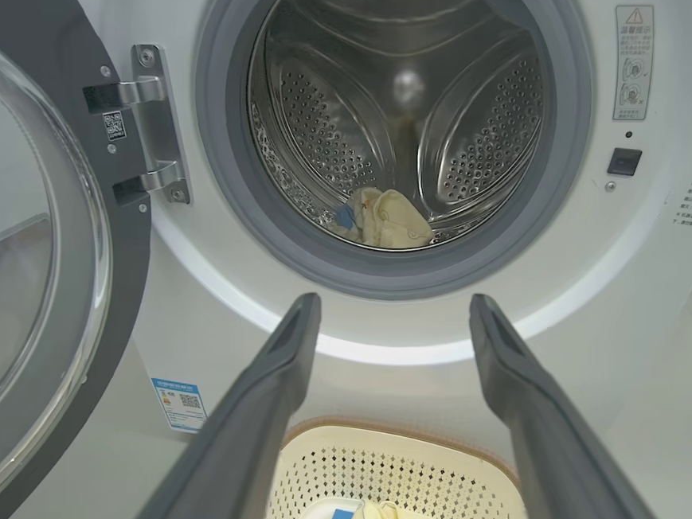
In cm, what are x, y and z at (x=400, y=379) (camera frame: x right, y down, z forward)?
(6.1, 13.6, 44.4)

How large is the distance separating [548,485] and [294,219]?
0.372m

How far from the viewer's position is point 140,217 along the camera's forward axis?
13.77 inches

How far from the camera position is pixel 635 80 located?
25.7 centimetres

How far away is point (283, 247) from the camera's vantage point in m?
0.404

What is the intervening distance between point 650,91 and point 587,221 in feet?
0.364

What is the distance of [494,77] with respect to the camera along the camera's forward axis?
0.560 metres

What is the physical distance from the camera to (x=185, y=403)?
0.551m

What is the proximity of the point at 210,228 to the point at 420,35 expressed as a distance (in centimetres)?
39.1

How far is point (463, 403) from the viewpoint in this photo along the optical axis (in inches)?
17.48

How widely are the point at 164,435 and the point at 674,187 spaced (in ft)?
2.310

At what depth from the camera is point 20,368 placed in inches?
10.39

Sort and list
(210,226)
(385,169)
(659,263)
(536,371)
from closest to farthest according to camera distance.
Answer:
(536,371) < (659,263) < (210,226) < (385,169)

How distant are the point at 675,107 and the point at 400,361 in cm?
33.9

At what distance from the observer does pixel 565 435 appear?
6.3 centimetres

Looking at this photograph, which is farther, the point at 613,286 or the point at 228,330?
the point at 228,330

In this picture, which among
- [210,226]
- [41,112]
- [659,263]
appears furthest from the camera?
[210,226]

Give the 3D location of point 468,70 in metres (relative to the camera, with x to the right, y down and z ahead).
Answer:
(0.182, -0.283, 0.560)

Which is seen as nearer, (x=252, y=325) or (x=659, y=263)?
(x=659, y=263)

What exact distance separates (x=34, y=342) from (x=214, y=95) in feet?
0.714

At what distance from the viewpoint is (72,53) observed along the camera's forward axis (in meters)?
0.268

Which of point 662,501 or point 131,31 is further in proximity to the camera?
point 662,501

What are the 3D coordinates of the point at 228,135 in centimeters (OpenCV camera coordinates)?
(-10.2, -10.8, 35.1)
